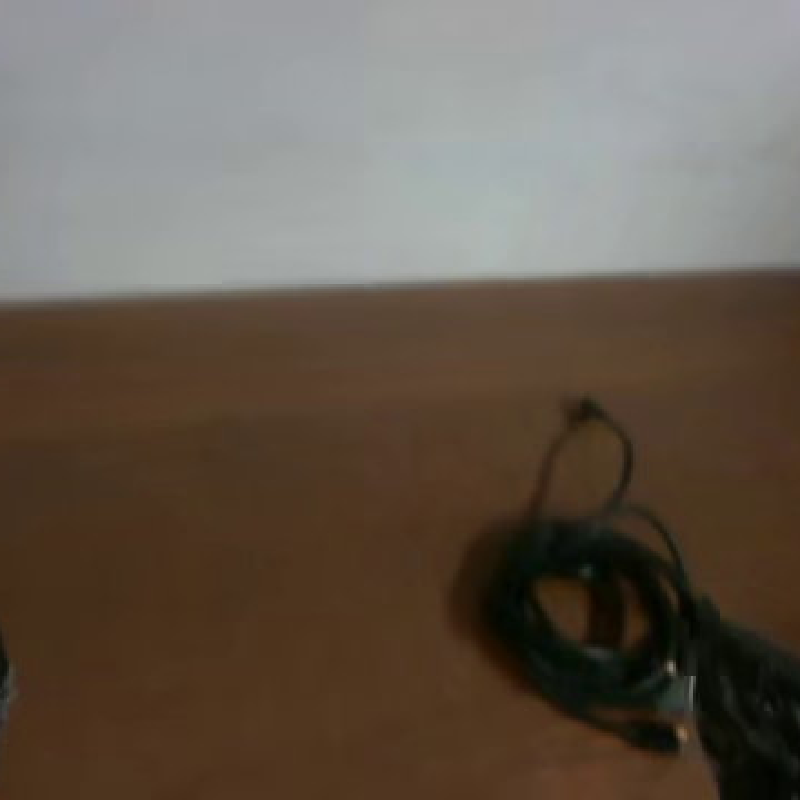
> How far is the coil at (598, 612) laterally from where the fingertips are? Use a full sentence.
The lateral move that lines the hand up with the coil at (598, 612) is 5.5 inches right.
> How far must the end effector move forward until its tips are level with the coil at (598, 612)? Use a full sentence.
For the fingertips to be even with the coil at (598, 612), the arm must advance 10.4 inches.
